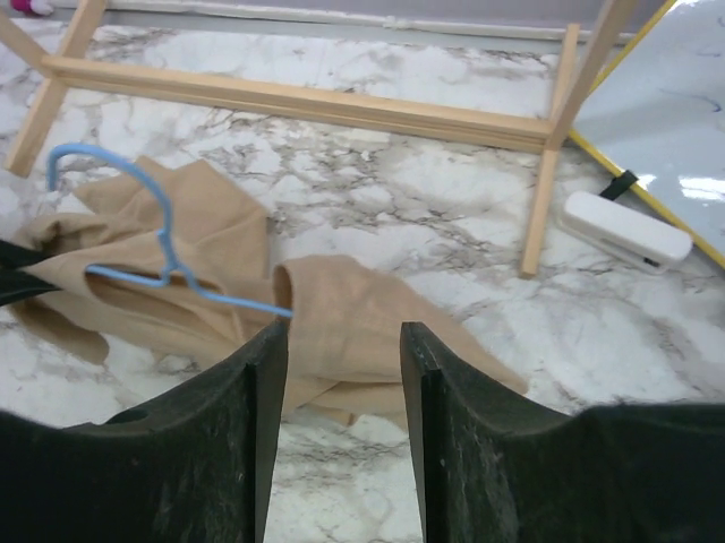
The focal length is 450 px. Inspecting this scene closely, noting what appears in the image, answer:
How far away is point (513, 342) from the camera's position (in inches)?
16.03

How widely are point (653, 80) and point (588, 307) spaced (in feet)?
0.664

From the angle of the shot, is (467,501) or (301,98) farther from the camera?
(301,98)

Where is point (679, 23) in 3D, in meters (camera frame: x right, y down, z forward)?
(0.259, -0.206, 0.363)

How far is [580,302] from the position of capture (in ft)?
1.334

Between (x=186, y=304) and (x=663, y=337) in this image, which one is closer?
(x=186, y=304)

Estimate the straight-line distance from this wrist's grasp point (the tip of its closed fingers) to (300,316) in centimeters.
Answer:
10.2

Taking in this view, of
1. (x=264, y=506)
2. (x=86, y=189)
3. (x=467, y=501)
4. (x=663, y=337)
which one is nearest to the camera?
(x=467, y=501)

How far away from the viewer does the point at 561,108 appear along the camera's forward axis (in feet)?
1.222

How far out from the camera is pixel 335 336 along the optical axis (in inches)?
10.00

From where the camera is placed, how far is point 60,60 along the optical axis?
522 millimetres

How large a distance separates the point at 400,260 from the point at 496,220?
102 mm

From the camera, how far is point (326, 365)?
10.42 inches

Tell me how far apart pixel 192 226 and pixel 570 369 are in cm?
38.7

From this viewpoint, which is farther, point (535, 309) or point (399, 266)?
point (399, 266)

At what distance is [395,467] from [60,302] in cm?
29.5

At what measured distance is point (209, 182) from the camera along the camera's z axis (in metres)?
0.462

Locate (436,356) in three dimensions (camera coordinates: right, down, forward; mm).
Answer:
(17, 20, 107)

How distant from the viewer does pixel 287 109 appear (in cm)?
48.7

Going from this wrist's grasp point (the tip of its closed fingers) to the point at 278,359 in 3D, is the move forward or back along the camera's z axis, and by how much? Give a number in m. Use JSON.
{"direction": "back", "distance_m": 0.024}

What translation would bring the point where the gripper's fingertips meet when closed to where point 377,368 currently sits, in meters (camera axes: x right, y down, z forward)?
(0.015, 0.039, 0.119)

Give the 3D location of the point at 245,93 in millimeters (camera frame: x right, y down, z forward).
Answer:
(-128, -193, 475)

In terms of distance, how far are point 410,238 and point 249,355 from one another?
0.349 m

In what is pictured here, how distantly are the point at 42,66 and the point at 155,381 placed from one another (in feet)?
1.330

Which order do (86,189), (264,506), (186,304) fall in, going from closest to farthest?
(264,506)
(186,304)
(86,189)

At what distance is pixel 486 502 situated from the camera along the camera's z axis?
0.199ft

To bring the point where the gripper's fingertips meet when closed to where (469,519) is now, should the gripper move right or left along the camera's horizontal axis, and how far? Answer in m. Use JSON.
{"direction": "right", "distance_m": 0.023}
